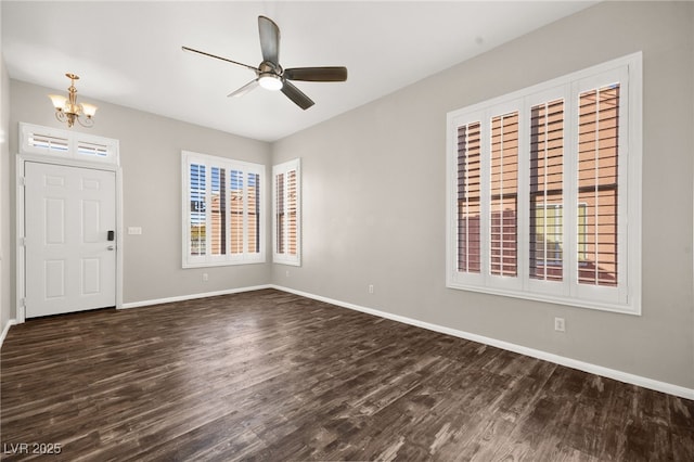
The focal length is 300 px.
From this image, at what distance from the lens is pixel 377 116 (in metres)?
4.54

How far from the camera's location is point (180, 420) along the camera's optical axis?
1.98 metres

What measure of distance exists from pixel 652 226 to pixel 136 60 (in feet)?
17.6

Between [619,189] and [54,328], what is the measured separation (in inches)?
250

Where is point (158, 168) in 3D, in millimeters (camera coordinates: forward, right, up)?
(5262, -3247, 1076)

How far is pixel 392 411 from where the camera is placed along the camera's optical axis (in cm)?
208

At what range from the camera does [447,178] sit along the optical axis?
12.0 feet

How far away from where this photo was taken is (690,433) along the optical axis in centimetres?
187

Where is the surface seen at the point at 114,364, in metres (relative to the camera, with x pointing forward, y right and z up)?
(2.81, -2.15, -1.24)

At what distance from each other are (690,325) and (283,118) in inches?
216

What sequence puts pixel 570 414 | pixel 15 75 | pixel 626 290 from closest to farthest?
1. pixel 570 414
2. pixel 626 290
3. pixel 15 75

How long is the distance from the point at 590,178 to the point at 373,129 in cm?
281

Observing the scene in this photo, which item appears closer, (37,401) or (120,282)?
(37,401)

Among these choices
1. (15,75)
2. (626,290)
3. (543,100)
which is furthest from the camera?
(15,75)

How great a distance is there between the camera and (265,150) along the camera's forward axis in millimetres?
6688

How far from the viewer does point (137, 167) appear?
5.04 m

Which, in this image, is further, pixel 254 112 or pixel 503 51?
pixel 254 112

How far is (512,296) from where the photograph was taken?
315cm

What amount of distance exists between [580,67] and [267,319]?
4.51m

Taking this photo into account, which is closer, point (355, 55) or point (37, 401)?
point (37, 401)

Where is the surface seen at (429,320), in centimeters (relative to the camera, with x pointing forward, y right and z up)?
(388, 106, -114)

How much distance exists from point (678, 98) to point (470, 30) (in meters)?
1.77

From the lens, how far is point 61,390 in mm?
2340
